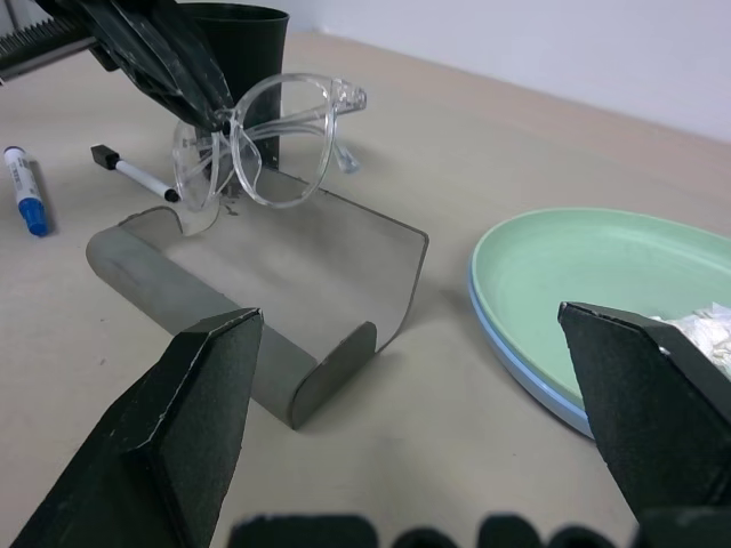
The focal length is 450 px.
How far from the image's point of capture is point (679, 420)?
6.5cm

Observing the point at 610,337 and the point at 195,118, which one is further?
the point at 195,118

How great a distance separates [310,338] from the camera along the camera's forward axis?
0.212 meters

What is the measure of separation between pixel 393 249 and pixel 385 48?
654 millimetres

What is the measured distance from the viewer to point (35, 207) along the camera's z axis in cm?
26.7

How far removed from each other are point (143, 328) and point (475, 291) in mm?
160

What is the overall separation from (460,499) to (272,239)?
0.166m

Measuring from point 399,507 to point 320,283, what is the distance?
0.121 metres

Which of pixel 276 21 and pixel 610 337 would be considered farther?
pixel 276 21

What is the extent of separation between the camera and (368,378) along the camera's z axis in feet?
0.654

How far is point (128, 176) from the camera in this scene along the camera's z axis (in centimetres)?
32.5

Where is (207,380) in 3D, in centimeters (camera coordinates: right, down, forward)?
(-2.5, 1.8, 7.3)

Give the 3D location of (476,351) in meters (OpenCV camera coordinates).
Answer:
(0.057, 0.038, 0.220)

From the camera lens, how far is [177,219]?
27.4cm

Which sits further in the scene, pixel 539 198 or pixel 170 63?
pixel 539 198

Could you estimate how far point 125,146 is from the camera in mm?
367

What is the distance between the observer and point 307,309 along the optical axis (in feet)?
0.755
